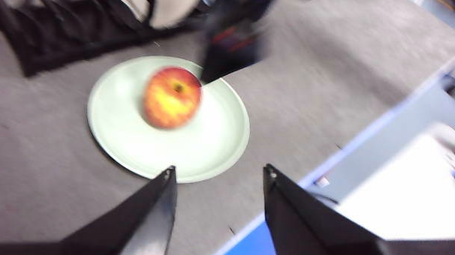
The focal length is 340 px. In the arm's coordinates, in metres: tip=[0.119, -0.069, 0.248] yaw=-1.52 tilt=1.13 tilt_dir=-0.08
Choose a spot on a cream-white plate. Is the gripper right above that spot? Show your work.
Cream-white plate: pixel (203, 148)
Spot straight below the gripper: below the image
Gap right in the image ≈ 0.040 m
Gap up in the image ≈ 0.188 m
Image right, in the arm's axes = (cos(yaw), sin(yaw)) = (cos(-1.52), sin(-1.52)) = (0.051, -0.999)
Image up, in the arm's axes = (-sin(yaw), cos(yaw)) = (0.999, 0.051)
Move = gap right · image right + gap up · image up = 0.040 · (0.051, -0.999) + 0.188 · (0.999, 0.051) = (0.190, -0.030) m
Goal = tip + move = (0.119, -0.069) + (0.190, -0.030) = (0.309, -0.099) m
Distance to move = √(0.190² + (-0.030)²) = 0.192 m
Lined up (within 0.02 m)? 0.192 ≥ 0.02, so no
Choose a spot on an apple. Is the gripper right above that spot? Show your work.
Apple: pixel (172, 97)
Spot straight below the gripper: below the image
Gap right in the image ≈ -0.011 m
Gap up in the image ≈ 0.208 m
Image right, in the arm's axes = (cos(yaw), sin(yaw)) = (cos(-1.52), sin(-1.52)) = (0.051, -0.999)
Image up, in the arm's axes = (-sin(yaw), cos(yaw)) = (0.999, 0.051)
Move = gap right · image right + gap up · image up = -0.011 · (0.051, -0.999) + 0.208 · (0.999, 0.051) = (0.207, 0.022) m
Goal = tip + move = (0.119, -0.069) + (0.207, 0.022) = (0.326, -0.047) m
Distance to move = √(0.207² + 0.022²) = 0.208 m
Lined up (within 0.02 m)? 0.208 ≥ 0.02, so no
